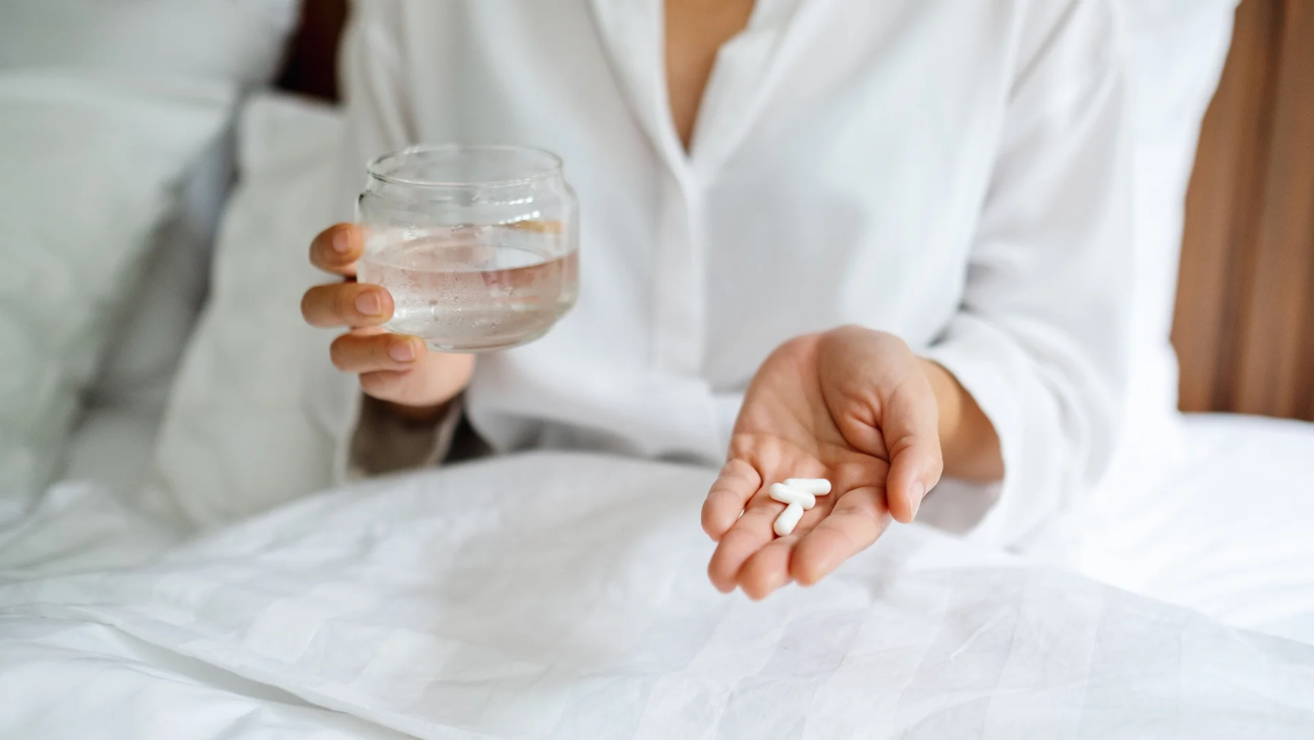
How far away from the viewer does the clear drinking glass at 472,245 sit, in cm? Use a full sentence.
Along the camera's viewing axis, the clear drinking glass at 472,245 is 55.6 centimeters out.

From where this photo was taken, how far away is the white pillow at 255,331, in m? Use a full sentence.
The white pillow at 255,331 lies at roughly 0.835 meters from the camera.

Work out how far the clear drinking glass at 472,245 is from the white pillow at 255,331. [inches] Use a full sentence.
distance from the clear drinking glass at 472,245 to the white pillow at 255,331 is roughly 12.8 inches

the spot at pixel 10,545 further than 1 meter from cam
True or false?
false

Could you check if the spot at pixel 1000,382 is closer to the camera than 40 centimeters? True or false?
false

